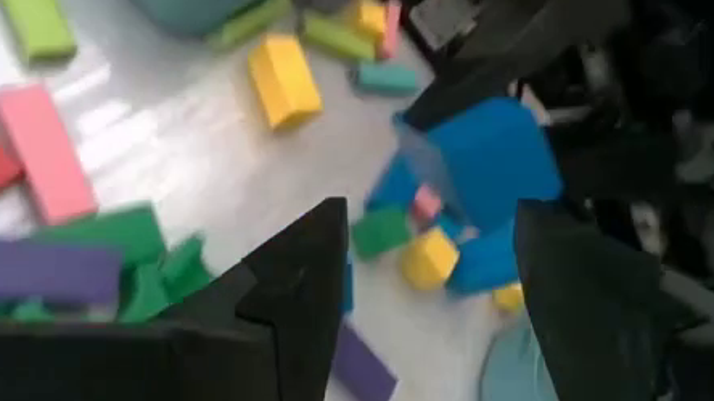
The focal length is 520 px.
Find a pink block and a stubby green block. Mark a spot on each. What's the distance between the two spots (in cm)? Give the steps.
Pink block: pixel (21, 105), depth ≈ 26.0 cm
Stubby green block: pixel (380, 234), depth ≈ 37.6 cm
Gap in the image plane ≈ 20.3 cm
Depth gap = 37.6 - 26.0 = 11.6 cm
Total distance = sqrt(gap in the image plane^2 + depth gap^2) = sqrt(20.3^2 + 11.6^2) = 23.4 cm
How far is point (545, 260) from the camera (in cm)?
8.8
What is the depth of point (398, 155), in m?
0.456
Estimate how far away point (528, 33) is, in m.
0.169
